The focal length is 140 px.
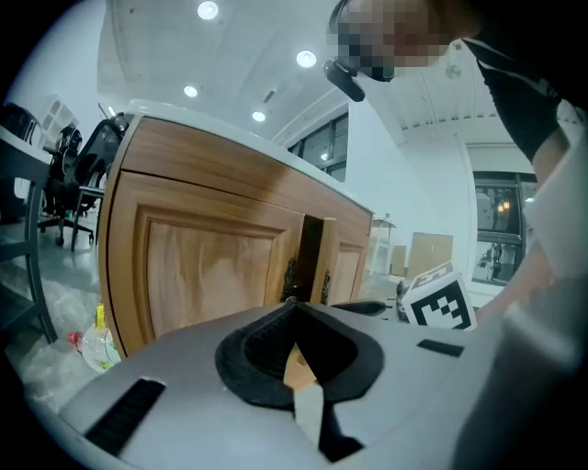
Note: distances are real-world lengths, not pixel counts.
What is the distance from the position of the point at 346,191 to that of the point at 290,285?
0.250 metres

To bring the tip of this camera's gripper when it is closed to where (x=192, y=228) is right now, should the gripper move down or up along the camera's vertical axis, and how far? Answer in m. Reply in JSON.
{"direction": "up", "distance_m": 0.059}

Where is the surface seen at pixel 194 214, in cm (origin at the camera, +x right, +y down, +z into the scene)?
(-12.0, -2.3, 14.7)

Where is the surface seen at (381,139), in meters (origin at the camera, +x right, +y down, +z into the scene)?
(1.830, -1.920, 2.237)

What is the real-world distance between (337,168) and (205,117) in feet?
13.250

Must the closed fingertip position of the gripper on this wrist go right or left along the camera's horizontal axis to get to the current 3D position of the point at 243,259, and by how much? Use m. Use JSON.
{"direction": "left", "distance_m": 0.079}

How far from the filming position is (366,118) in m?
2.529

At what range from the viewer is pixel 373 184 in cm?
239.3

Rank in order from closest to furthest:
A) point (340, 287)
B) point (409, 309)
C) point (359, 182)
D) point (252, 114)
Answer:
point (409, 309), point (340, 287), point (359, 182), point (252, 114)

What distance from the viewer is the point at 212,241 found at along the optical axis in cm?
16.6

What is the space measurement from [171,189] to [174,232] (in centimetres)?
5.2

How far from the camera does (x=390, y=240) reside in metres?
2.026

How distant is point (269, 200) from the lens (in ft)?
0.674

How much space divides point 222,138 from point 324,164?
13.861 ft

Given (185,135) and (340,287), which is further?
(340,287)

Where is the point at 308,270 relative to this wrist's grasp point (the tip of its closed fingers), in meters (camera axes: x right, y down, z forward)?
(0.021, 0.019, 0.149)

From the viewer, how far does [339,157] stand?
3.375 meters

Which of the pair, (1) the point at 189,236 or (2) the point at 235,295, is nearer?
(1) the point at 189,236

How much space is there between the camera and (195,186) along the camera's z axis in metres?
0.144

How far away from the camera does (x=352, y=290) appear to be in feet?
1.259

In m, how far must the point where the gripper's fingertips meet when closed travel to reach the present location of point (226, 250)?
0.123

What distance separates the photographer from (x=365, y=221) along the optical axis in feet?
1.278

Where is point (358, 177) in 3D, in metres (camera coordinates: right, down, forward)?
(1.408, -1.185, 2.676)

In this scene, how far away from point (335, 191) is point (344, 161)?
3.656 meters

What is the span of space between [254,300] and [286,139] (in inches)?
258.65

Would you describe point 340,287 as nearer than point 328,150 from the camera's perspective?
Yes

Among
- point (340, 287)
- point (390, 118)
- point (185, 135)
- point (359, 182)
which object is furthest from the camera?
point (359, 182)
